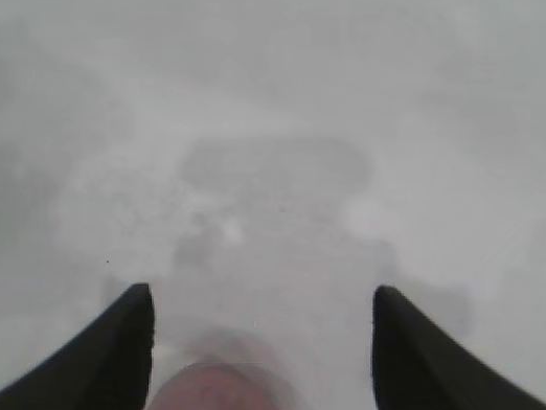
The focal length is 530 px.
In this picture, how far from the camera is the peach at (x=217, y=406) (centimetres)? around 21.4 centimetres
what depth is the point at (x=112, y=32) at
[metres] around 0.253 metres
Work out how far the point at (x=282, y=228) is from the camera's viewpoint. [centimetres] around 25.0 centimetres
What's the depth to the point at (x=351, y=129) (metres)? around 0.251 metres
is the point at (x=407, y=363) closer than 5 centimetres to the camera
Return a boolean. false
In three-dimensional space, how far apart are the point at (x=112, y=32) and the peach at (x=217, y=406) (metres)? around 0.174 metres
